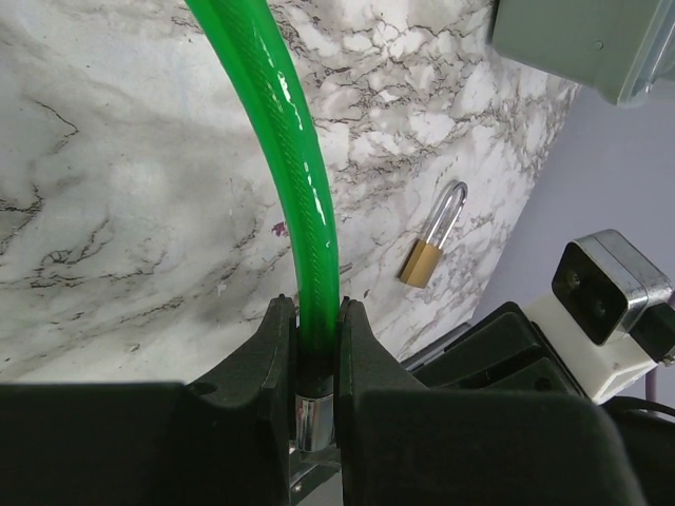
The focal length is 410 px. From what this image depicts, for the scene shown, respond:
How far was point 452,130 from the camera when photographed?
35.7 centimetres

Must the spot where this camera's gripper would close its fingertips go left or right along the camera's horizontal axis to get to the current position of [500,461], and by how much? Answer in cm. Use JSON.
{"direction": "right", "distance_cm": 1.8}

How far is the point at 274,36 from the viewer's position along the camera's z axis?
74mm

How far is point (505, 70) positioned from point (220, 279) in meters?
0.33

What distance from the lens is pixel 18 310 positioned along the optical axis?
148 millimetres

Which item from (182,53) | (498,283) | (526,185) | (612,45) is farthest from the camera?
(498,283)

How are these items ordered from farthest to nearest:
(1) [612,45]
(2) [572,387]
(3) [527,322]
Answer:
(1) [612,45], (3) [527,322], (2) [572,387]

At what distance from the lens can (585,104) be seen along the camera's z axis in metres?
0.66

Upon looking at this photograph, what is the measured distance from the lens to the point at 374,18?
0.22 m

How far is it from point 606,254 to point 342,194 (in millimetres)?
153

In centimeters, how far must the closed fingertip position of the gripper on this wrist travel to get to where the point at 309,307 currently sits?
3.5

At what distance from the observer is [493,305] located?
782 millimetres

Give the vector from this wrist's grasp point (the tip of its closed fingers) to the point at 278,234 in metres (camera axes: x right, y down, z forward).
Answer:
(-0.029, -0.033, 0.092)

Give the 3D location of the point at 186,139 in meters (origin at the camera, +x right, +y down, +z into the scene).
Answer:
(-0.064, -0.049, 0.169)

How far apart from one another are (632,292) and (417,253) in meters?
0.23

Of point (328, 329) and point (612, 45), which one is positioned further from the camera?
point (612, 45)

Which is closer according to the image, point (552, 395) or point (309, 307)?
point (552, 395)

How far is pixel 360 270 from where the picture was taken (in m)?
0.34

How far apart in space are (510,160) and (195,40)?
0.47 m

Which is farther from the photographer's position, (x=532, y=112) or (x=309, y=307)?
(x=532, y=112)

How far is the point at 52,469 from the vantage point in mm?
30

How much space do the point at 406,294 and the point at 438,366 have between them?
0.25 metres

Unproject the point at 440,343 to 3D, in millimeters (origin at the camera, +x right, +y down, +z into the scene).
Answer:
(162, 139, 673)

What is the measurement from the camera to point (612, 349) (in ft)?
0.65

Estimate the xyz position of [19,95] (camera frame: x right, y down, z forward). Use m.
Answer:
(-0.095, -0.048, 0.121)

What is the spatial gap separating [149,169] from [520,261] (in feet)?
2.33

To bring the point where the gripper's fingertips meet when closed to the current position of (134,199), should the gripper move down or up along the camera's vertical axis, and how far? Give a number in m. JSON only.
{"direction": "up", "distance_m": 0.042}
